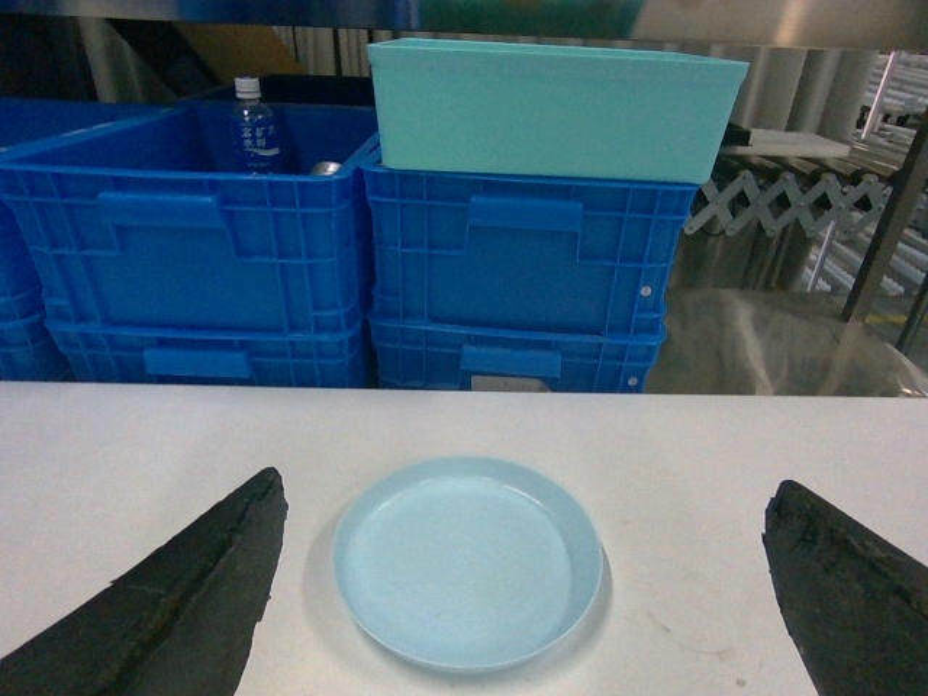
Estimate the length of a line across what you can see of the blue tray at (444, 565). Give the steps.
Physical size ~ 18.1 cm
Opposite edges: (334, 565), (603, 565)
Apparent size = 603 - 334 = 269 px
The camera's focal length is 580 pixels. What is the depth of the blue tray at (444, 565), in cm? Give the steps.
Depth = focal length * physical size / apparent size = 580 * 18.1 / 269 = 39.0 cm
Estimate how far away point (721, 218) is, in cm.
144.6
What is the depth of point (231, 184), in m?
0.501
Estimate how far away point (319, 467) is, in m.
0.488
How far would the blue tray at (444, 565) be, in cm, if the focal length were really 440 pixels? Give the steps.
Depth = focal length * physical size / apparent size = 440 * 18.1 / 269 = 29.6 cm
